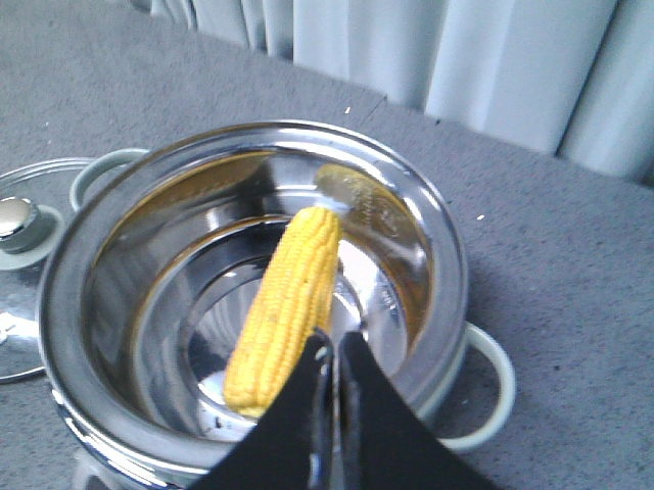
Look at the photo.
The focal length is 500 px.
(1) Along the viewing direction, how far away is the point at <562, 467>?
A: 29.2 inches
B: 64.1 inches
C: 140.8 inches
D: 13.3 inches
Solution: D: 13.3 inches
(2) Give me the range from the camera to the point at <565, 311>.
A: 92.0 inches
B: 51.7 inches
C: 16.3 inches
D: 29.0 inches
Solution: C: 16.3 inches
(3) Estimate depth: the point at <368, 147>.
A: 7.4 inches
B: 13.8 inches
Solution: B: 13.8 inches
